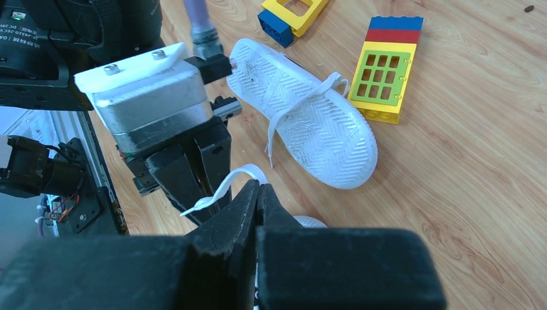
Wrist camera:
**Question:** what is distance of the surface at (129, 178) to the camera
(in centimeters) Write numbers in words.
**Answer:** forty-nine centimetres

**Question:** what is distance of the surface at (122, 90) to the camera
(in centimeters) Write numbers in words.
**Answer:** eleven centimetres

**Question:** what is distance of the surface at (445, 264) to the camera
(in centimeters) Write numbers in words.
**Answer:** twenty-nine centimetres

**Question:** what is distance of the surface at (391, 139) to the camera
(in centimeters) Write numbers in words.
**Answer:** thirty-five centimetres

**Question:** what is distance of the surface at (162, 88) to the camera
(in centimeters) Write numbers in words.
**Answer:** eleven centimetres

